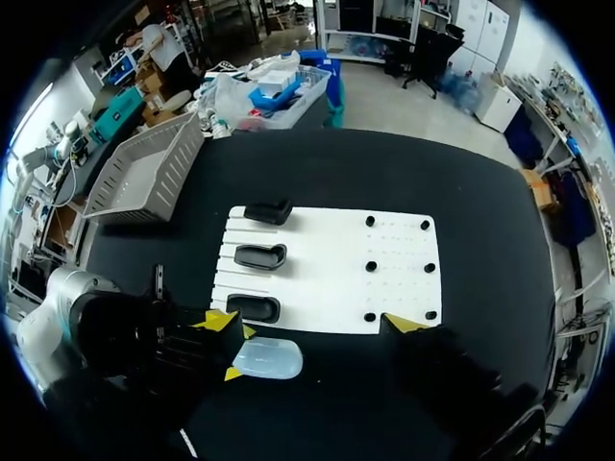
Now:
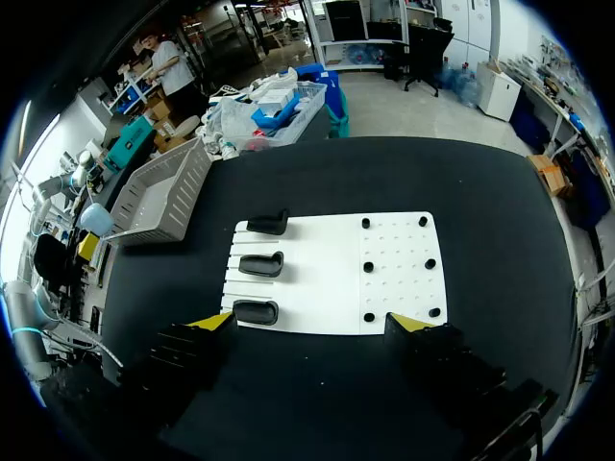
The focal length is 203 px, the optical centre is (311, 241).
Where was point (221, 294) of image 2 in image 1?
[212, 285]
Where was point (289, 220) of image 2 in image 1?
[292, 210]
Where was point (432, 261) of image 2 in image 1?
[432, 265]
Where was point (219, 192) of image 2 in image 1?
[212, 172]
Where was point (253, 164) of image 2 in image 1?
[248, 146]
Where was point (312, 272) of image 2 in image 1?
[314, 267]
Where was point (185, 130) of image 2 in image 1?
[176, 104]
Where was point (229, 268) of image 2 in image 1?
[221, 257]
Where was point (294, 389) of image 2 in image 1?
[290, 386]
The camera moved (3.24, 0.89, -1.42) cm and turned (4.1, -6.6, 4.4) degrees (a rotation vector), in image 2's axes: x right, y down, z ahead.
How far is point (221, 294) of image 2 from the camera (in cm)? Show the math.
In image 1: (212, 285)
Lens distortion: too large to triangulate
Depth by eye: about 27.8 cm
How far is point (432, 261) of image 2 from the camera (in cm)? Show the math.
In image 1: (432, 265)
Lens distortion: too large to triangulate
Depth by eye: about 21.7 cm
